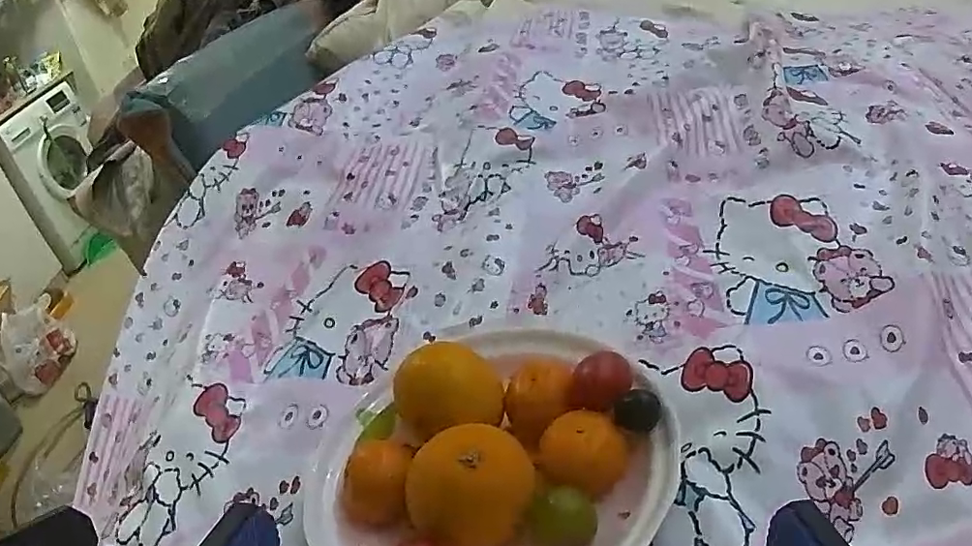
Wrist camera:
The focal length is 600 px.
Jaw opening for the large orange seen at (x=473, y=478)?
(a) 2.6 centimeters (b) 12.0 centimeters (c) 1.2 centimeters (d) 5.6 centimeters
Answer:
d
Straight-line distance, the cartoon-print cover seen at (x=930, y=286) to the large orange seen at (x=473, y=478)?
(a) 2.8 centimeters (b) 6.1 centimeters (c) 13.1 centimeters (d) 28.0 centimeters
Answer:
d
